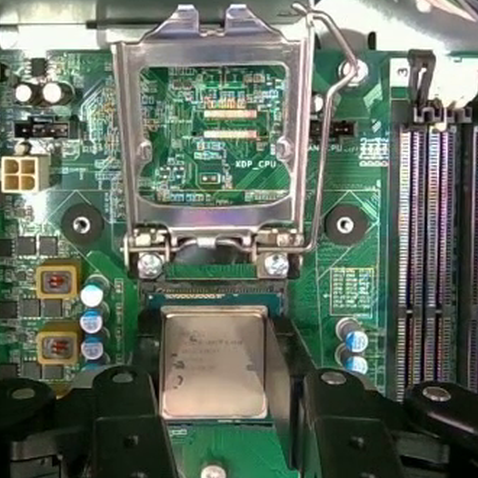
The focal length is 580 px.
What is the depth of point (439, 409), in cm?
10.2
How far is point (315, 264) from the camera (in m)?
0.164
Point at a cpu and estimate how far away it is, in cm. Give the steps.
Position in the image: (215, 354)
Edge pixels: (214, 307), (214, 419)
Size in pixels = 419 - 307 = 112 px
Actual size ~ 3.2 cm
Distance from the camera = focal length * actual size / size in pixels = 580 * 3.2 / 112 = 16.6 cm
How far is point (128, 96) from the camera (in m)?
0.148
